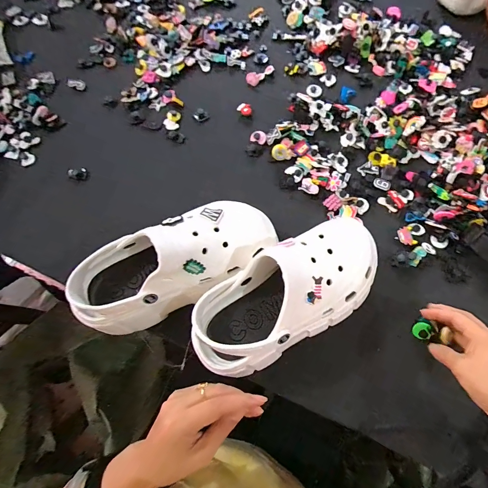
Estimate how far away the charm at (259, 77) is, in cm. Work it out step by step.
Endpoints: (245, 80), (274, 70)
Actual span ≈ 5.6 cm
Span in pixels = sqrt((274 - 245)^2 + (80 - 70)^2) = 31 px
Focal length ≈ 300 px
Distance = focal length * actual span / span in pixels = 300 * 5.6 / 31 = 54.2 cm
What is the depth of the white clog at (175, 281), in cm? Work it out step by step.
Endpoints: (72, 313), (267, 216)
Actual span ≈ 25.8 cm
Span in pixels = sqrt((267 - 72)^2 + (313 - 216)^2) = 218 px
Distance = focal length * actual span / span in pixels = 300 * 25.8 / 218 = 35.5 cm
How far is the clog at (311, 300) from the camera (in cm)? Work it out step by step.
Endpoints: (193, 350), (374, 240)
Actual span ≈ 25.2 cm
Span in pixels = sqrt((374 - 193)^2 + (350 - 240)^2) = 212 px
Distance = focal length * actual span / span in pixels = 300 * 25.2 / 212 = 35.7 cm
